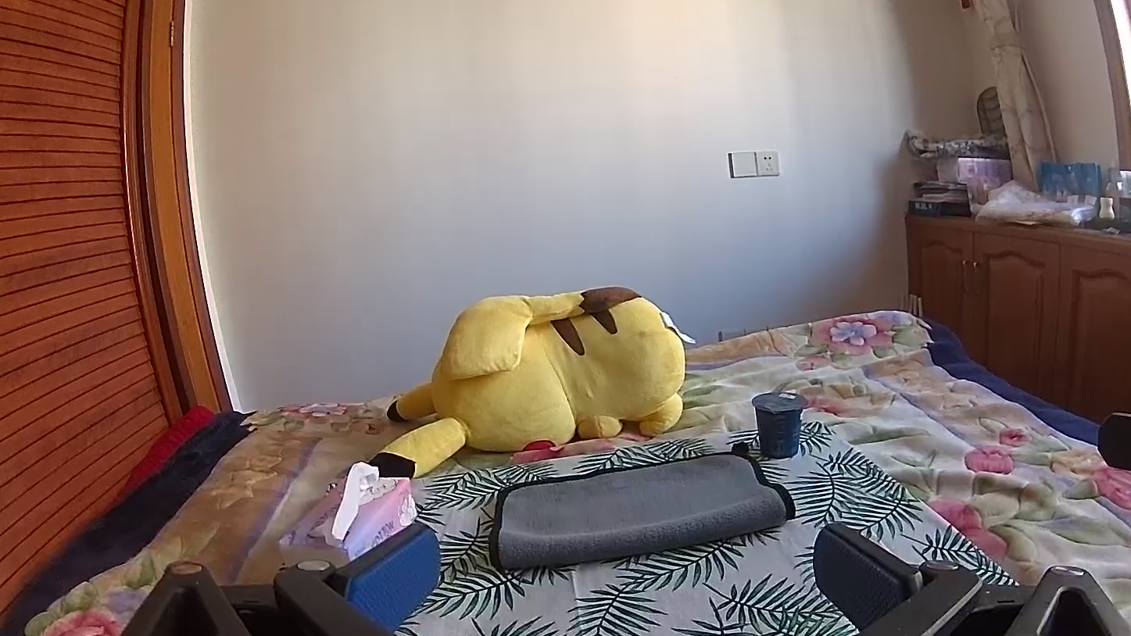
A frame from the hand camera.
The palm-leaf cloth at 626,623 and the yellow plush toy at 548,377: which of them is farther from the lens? the yellow plush toy
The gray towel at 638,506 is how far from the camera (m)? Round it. 0.60m
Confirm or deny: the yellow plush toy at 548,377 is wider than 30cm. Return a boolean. false
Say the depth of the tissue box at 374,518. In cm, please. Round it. 53cm
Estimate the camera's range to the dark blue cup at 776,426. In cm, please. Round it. 69cm
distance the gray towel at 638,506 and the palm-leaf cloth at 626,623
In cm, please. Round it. 18cm
